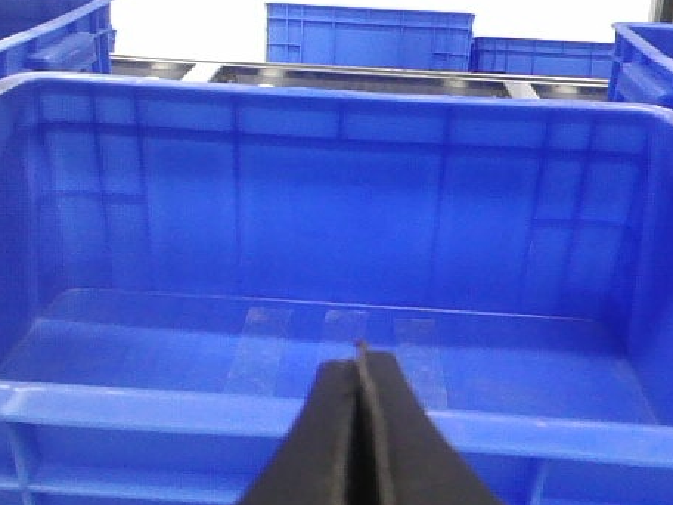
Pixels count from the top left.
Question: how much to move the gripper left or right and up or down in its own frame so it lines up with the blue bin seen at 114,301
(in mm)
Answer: 169 mm to the left / 171 mm down

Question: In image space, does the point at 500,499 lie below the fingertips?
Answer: yes

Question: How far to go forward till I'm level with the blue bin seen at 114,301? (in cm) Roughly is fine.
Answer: 36 cm

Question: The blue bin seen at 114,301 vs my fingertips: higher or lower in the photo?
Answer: higher

